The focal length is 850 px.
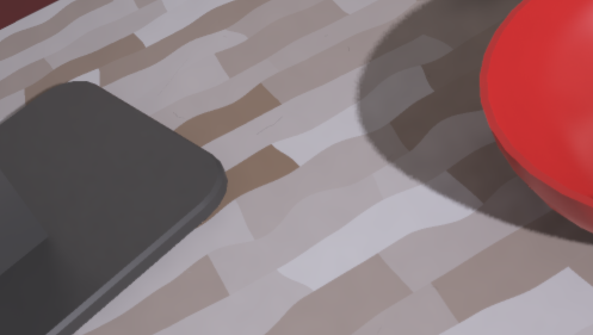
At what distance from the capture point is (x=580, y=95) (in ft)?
1.191

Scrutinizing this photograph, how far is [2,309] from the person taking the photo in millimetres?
379

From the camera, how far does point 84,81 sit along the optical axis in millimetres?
498

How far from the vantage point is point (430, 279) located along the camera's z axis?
1.098 ft

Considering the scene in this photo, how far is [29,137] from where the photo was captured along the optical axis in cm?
47.3

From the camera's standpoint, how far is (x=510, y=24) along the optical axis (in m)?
0.347

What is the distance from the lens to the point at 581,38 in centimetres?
36.8

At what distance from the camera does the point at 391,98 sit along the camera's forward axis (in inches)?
16.53
